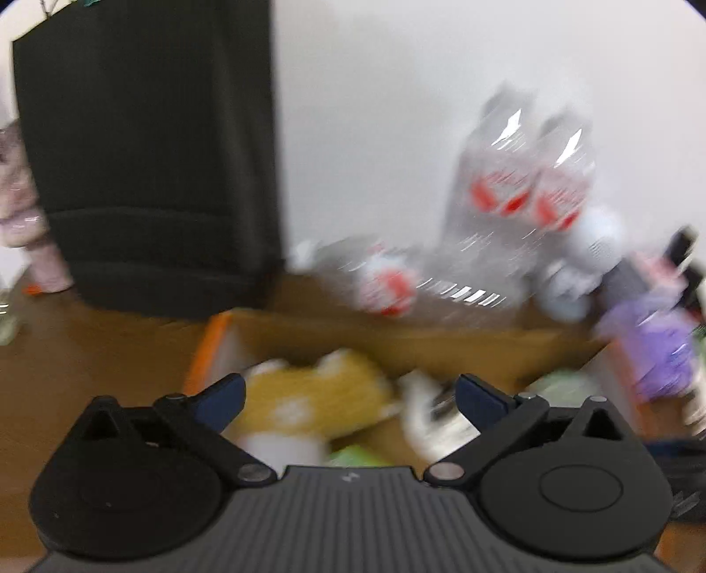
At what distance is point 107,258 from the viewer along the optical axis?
0.846ft

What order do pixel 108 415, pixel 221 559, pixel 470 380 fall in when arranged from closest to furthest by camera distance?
pixel 221 559 < pixel 108 415 < pixel 470 380

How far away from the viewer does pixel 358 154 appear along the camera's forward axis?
302 millimetres

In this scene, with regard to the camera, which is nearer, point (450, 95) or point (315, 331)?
point (315, 331)

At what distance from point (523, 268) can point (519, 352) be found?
0.140 meters

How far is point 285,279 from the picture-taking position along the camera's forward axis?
0.350 metres

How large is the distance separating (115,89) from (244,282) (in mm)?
191

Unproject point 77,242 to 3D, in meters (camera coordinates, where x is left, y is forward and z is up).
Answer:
(0.278, 0.246, 0.054)

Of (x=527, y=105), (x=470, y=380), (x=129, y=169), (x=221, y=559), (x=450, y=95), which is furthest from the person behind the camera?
(x=450, y=95)

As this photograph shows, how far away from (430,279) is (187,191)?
211 mm

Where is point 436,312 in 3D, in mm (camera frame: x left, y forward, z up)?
(-77, 291, -15)

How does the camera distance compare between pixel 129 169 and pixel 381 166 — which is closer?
pixel 129 169

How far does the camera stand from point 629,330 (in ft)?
0.798

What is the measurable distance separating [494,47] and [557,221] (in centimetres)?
17.3

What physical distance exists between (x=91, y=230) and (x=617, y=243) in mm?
531

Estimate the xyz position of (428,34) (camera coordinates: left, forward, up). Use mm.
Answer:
(-66, 210, 222)

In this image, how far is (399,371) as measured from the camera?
25.2 cm

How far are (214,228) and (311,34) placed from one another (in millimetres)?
189

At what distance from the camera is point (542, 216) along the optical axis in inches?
10.52

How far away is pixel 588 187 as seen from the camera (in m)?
0.244

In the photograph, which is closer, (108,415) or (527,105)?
(108,415)

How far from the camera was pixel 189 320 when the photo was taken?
0.303 metres

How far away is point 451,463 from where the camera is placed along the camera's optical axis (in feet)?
0.207
